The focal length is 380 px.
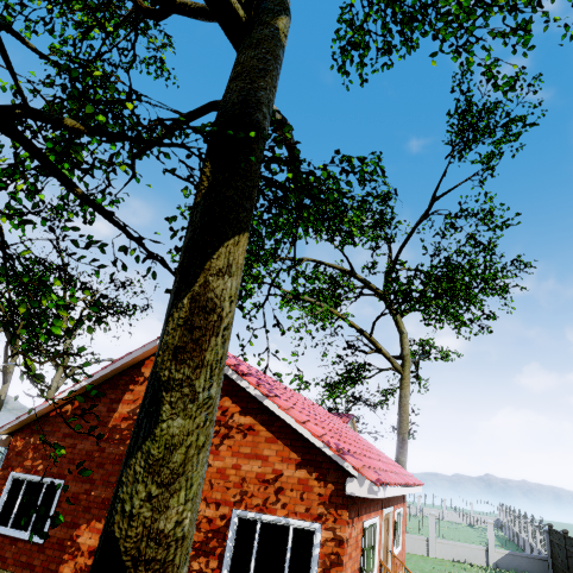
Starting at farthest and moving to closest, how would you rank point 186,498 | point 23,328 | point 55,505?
point 55,505
point 23,328
point 186,498

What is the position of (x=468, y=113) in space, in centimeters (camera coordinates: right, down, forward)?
(1358, -1269, 2781)

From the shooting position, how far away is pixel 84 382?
1100 cm

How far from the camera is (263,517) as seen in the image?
7688mm

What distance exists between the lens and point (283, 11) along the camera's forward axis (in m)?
6.18

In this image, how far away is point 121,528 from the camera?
321 centimetres

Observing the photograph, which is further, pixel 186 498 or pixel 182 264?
pixel 182 264

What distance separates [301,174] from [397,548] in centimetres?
1376

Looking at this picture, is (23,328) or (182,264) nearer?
(182,264)

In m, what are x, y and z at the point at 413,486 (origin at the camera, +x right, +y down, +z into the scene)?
(4.31, 6.83, 12.13)

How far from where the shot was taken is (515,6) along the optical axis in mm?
11133

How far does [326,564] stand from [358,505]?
55.4 inches

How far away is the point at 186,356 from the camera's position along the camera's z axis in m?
3.70

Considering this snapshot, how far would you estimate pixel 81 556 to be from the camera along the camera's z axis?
29.4 ft

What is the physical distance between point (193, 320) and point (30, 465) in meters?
10.3

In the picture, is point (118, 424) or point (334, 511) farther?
point (118, 424)

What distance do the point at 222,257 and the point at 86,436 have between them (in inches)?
353

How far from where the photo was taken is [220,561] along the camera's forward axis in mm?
7656

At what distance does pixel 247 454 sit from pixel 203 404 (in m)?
5.47

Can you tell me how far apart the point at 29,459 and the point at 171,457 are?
10150 mm

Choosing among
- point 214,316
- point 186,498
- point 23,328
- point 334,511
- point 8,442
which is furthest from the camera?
point 8,442

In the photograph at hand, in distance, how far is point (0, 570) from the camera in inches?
379

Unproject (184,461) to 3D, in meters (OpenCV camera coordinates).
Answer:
(-0.91, 1.61, 3.47)
